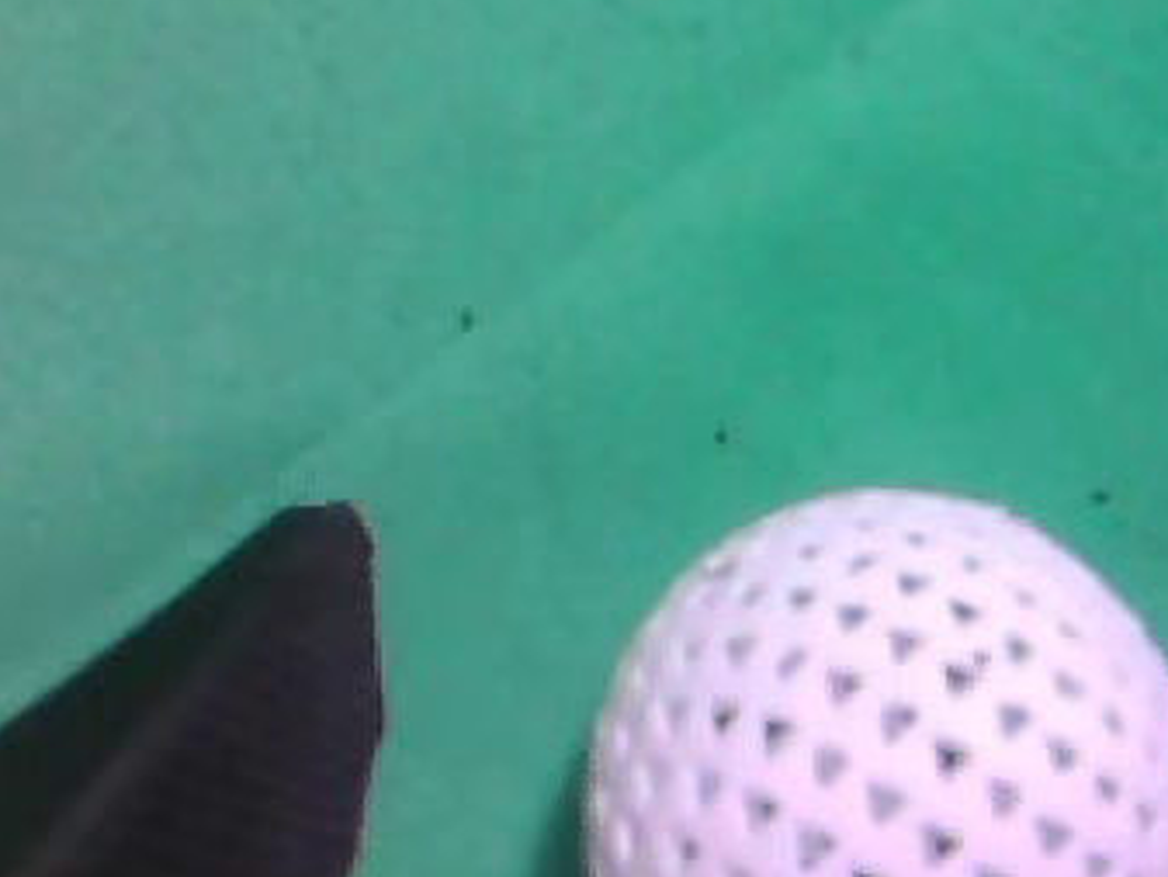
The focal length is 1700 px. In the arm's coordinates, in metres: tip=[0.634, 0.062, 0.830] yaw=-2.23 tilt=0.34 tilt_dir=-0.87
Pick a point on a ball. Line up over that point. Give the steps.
Ball: at (892, 778)
Spot straight below the gripper: (857, 639)
Offset right in the picture ~ -0.001 m
Offset up in the picture ~ -0.001 m
Picture right, in the arm's axes = (cos(yaw), sin(yaw)) = (cos(-2.23), sin(-2.23)) = (-0.612, -0.790)
Picture up, in the arm's axes = (-sin(yaw), cos(yaw)) = (0.790, -0.612)
Move = offset right * picture right + offset up * picture up = -0.001 * (-0.612, -0.790) + (-0.001) * (0.790, -0.612) = (0.000, 0.001) m
Goal = tip + move = (0.634, 0.062) + (0.000, 0.001) = (0.634, 0.063) m
Length of the move = sqrt(0.000**2 + 0.001**2) = 0.001 m
Lined up before moving (within 0.02 m)? 0.001 < 0.02, so yes
